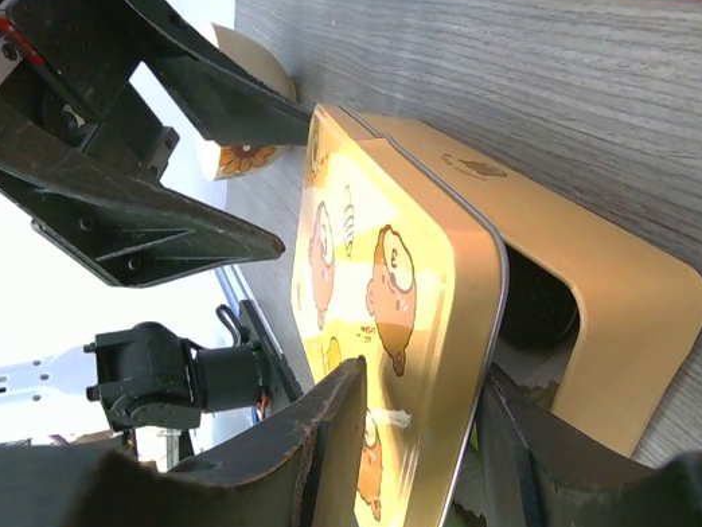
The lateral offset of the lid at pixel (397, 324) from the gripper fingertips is 0.5cm to the left.
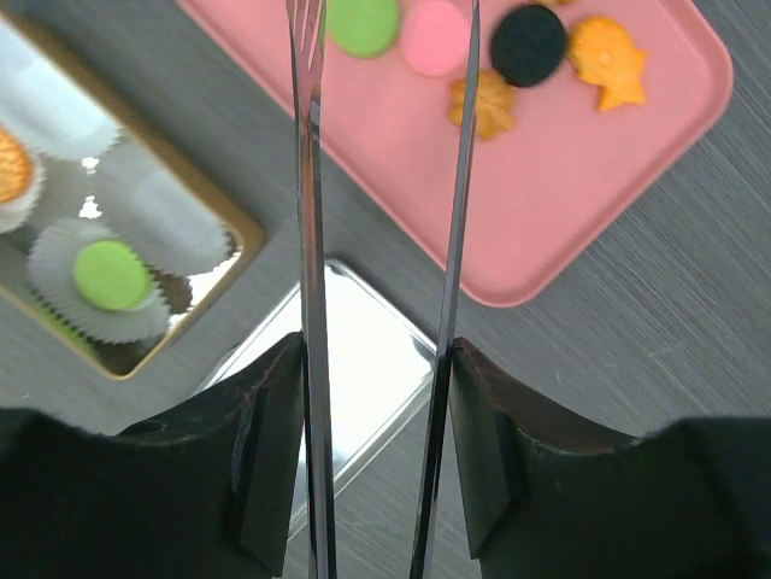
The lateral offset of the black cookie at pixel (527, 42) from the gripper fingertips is 8.5cm to the right.
